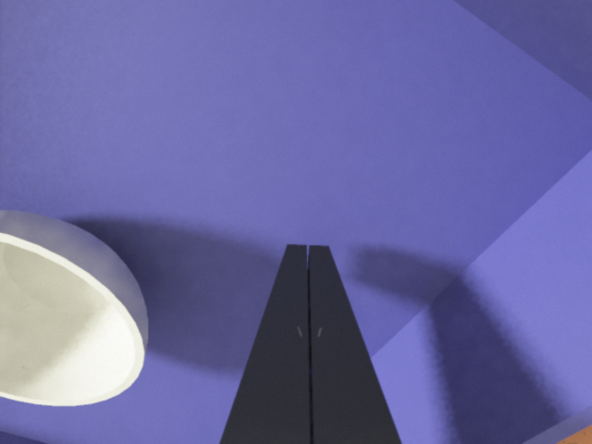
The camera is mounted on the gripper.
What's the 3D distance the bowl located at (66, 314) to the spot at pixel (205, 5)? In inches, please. About 5.3 inches
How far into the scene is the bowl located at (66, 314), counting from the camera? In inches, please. About 6.2 inches
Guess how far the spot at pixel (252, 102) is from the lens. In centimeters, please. About 11.1 centimeters
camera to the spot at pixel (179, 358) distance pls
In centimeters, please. About 17.8 centimeters
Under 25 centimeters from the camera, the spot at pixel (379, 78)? Yes
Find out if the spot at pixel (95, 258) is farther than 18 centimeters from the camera No
